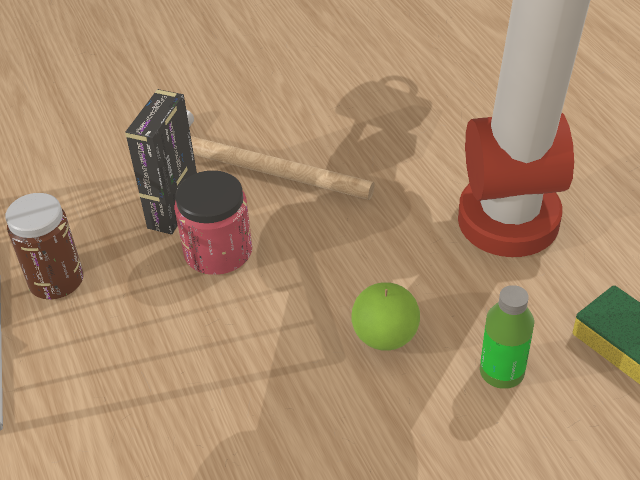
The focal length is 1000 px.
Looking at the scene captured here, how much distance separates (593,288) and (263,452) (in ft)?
1.488

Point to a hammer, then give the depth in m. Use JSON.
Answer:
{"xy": [281, 167], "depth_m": 1.362}

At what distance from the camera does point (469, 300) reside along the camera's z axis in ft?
3.989

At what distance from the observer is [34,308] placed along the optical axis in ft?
4.041

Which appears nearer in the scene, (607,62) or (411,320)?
(411,320)

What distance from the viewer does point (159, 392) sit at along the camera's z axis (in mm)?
1138

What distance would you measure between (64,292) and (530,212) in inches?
23.04

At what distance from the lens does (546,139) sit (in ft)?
3.770

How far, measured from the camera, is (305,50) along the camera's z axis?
1.585 m

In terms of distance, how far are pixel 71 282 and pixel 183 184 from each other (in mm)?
184

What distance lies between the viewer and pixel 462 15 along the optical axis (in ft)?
5.371

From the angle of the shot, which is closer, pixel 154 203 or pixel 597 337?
pixel 597 337

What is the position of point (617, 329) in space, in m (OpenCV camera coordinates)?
(0.336, 0.101, 1.131)

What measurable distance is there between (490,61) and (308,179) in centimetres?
39.3

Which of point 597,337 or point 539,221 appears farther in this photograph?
point 539,221

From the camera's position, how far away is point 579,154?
1.392 m

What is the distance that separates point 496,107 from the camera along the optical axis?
1.147 meters

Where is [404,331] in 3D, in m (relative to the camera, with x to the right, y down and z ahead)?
(0.095, 0.103, 1.125)
